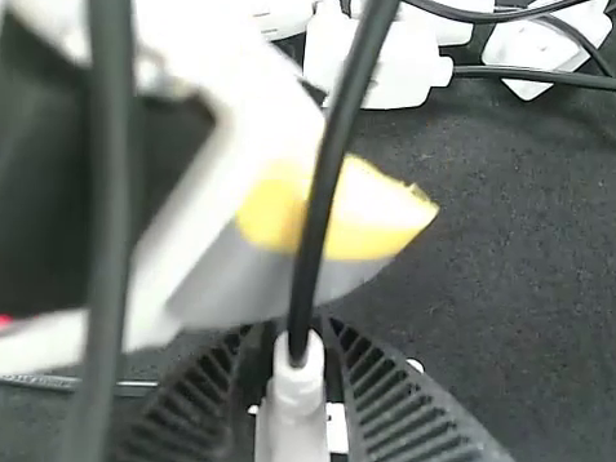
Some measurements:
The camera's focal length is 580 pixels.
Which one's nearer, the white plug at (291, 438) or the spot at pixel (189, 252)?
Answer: the spot at pixel (189, 252)
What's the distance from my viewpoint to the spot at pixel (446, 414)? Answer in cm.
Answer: 9.1 cm
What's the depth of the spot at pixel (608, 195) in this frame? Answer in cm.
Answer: 22.6 cm
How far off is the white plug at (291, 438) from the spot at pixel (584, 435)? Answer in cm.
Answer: 12.1 cm
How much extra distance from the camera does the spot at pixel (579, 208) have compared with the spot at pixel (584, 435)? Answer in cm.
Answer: 3.4 cm
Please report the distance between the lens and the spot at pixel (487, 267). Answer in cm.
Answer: 21.1 cm
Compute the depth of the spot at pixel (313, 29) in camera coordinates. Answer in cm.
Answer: 21.9 cm
